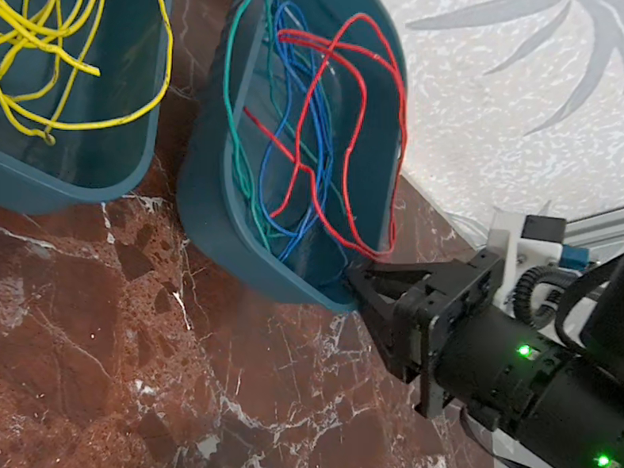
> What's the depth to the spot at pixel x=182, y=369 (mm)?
351
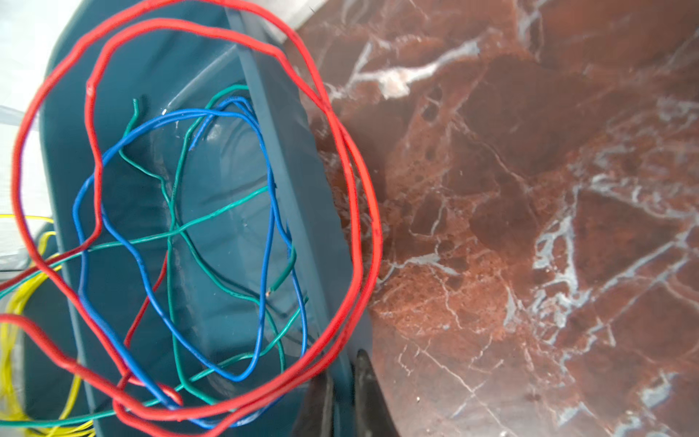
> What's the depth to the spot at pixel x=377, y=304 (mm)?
166
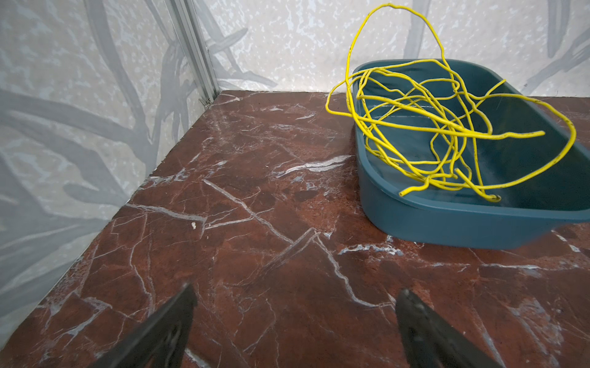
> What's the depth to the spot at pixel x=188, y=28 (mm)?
371
